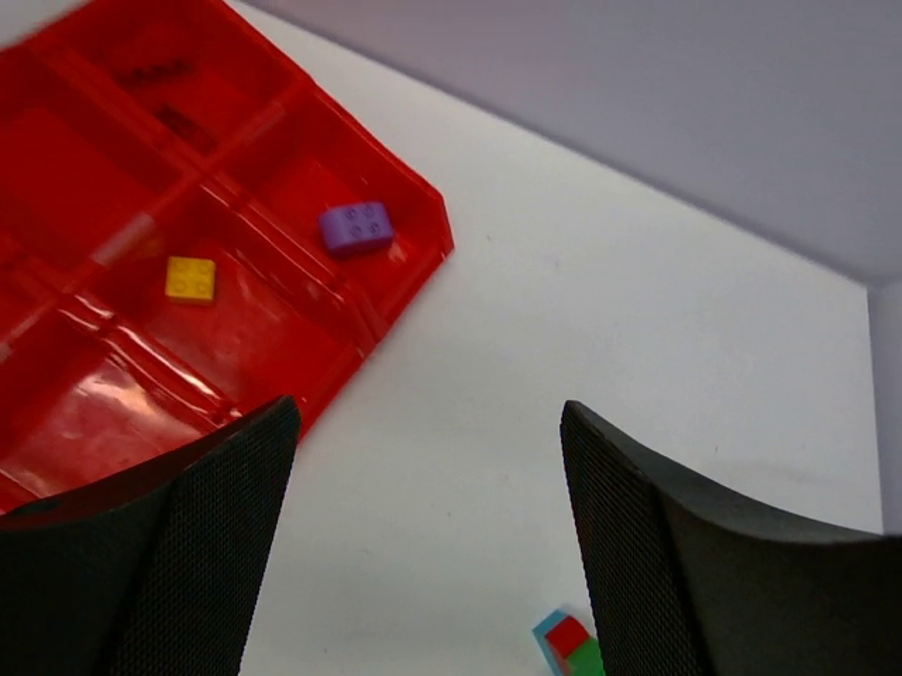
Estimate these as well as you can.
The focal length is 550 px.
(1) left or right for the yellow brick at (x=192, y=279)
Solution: left
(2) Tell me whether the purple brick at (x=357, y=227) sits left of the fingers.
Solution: yep
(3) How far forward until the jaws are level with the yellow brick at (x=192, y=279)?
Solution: 22.1 cm
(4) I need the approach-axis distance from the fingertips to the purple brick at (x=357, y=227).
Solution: 28.4 cm
